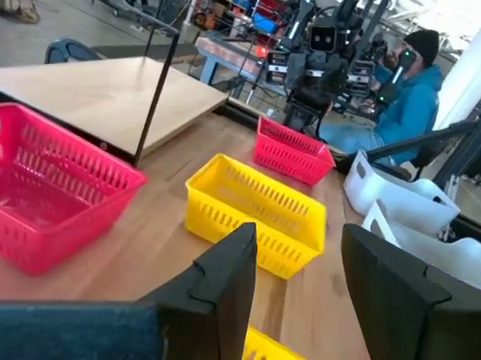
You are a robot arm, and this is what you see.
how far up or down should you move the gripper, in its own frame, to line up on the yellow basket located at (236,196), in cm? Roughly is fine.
In the gripper's frame, the vertical correction needed to align with the yellow basket located at (236,196) is 11 centimetres down.

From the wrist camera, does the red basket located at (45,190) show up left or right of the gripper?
left

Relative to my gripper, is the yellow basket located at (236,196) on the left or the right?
Should be left.

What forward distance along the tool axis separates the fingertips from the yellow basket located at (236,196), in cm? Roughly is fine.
Close to 30 centimetres.

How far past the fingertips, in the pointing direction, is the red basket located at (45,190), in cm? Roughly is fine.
The red basket located at (45,190) is 19 centimetres ahead.

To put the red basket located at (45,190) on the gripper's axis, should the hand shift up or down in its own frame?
In the end effector's frame, pointing straight at the red basket located at (45,190) requires the gripper to move down.

